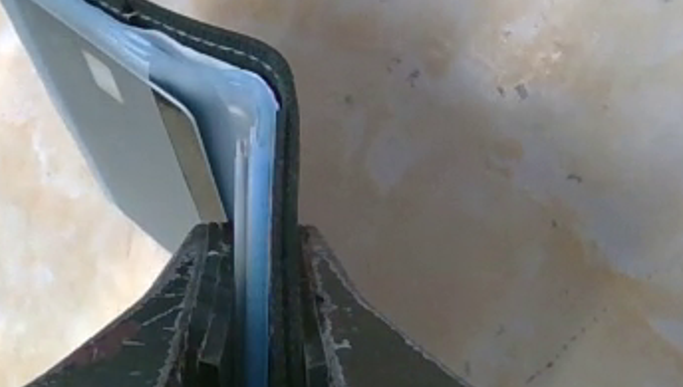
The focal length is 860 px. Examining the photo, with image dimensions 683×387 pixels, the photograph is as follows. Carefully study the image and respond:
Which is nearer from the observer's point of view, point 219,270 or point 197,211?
point 219,270

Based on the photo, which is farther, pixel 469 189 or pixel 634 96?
pixel 469 189

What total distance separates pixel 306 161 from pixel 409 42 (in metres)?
0.042

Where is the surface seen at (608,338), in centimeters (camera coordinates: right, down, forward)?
(5.1, 2.8, 17.2)

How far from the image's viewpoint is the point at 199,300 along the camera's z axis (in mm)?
106

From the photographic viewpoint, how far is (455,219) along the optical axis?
0.639ft

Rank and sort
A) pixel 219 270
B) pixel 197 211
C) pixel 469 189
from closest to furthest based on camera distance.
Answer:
pixel 219 270
pixel 197 211
pixel 469 189

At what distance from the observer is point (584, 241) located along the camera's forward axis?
176mm

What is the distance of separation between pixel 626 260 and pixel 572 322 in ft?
0.054

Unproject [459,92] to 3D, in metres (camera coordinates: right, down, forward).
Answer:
(0.026, -0.023, 0.196)

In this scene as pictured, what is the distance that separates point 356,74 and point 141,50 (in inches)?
3.29

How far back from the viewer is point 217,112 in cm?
13.3

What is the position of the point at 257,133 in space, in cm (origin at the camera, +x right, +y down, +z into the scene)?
(-1.2, -0.9, 12.2)

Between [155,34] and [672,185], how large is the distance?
0.100 metres

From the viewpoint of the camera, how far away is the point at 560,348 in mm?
178

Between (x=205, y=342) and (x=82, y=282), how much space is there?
19.8 centimetres

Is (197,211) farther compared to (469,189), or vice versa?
(469,189)

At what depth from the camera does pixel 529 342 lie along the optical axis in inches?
7.18

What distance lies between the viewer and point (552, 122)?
182 mm

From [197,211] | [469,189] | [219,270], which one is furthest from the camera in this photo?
[469,189]

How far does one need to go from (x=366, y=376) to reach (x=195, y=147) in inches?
2.87

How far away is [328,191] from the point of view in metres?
0.218

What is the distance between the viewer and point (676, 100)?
0.546ft
